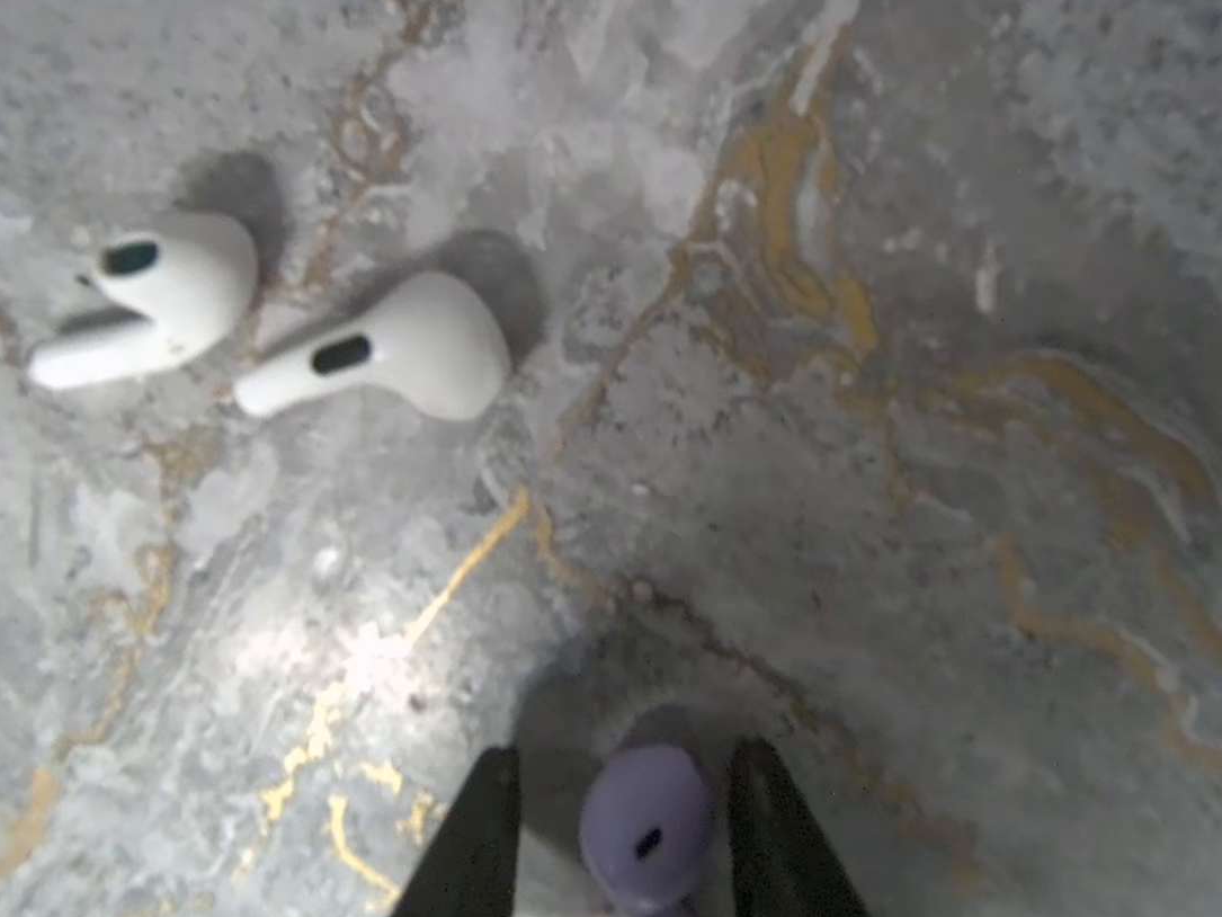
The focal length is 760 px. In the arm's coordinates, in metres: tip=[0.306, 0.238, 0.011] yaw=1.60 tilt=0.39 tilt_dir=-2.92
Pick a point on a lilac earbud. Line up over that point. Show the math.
Lilac earbud: pixel (652, 803)
Spot straight below the gripper: (616, 790)
Error right in the picture: about 0.004 m
Error up in the picture: about 0.001 m
Picture right, in the arm's axes = (cos(yaw), sin(yaw)) = (cos(1.60), sin(1.60)) = (-0.029, 1.000)
Picture up, in the arm's axes = (-sin(yaw), cos(yaw)) = (-1.000, -0.029)
Move = error right * picture right + error up * picture up = 0.004 * (-0.029, 1.000) + 0.001 * (-1.000, -0.029) = (-0.001, 0.004) m
Goal = tip + move = (0.306, 0.238) + (-0.001, 0.004) = (0.305, 0.242) m
Length of the move = sqrt((-0.001)^2 + 0.004^2) = 0.004 m
Lined up before the move (within 0.02 m)? 0.004 < 0.02, so yes
